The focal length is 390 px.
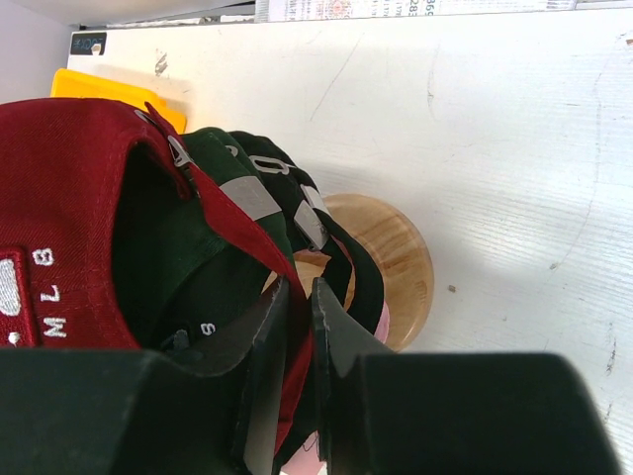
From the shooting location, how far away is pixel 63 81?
1.807 feet

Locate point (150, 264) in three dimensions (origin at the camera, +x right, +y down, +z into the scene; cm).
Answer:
(-6.0, 0.8, 13.8)

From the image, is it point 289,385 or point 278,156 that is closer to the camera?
point 289,385

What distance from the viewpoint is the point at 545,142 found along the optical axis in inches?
11.01

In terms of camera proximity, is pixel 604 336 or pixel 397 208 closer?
pixel 604 336

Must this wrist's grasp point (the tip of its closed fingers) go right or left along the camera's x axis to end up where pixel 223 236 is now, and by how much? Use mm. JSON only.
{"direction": "left", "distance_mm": 29}

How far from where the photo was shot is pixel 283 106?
408 mm

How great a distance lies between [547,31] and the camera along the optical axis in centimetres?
28.0

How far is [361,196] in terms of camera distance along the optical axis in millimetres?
321

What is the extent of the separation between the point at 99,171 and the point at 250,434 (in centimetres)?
9.8

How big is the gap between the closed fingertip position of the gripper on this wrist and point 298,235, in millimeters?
25

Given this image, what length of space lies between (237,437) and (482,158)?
11.63 inches

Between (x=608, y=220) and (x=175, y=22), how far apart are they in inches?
21.53

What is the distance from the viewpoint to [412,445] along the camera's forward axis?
0.097 ft

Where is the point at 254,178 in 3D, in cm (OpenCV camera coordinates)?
(-2.6, -2.7, 16.0)

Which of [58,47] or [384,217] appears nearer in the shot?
[384,217]

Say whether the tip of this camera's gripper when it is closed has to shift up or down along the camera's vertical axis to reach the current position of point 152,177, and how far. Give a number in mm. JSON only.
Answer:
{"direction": "up", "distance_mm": 41}

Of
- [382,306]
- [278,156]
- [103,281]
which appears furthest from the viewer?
[278,156]

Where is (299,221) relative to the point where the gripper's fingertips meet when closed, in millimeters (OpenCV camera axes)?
(-1, -26, 16)

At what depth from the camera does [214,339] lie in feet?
0.28

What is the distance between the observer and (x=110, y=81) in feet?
1.59

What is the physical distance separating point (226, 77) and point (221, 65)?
0.067ft

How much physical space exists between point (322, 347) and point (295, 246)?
80 mm

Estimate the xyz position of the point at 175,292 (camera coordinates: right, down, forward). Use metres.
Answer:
(-0.050, 0.017, 0.137)

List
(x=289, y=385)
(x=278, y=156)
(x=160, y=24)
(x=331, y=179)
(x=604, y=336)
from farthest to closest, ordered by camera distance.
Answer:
(x=160, y=24), (x=331, y=179), (x=604, y=336), (x=278, y=156), (x=289, y=385)

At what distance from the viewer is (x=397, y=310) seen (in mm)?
297
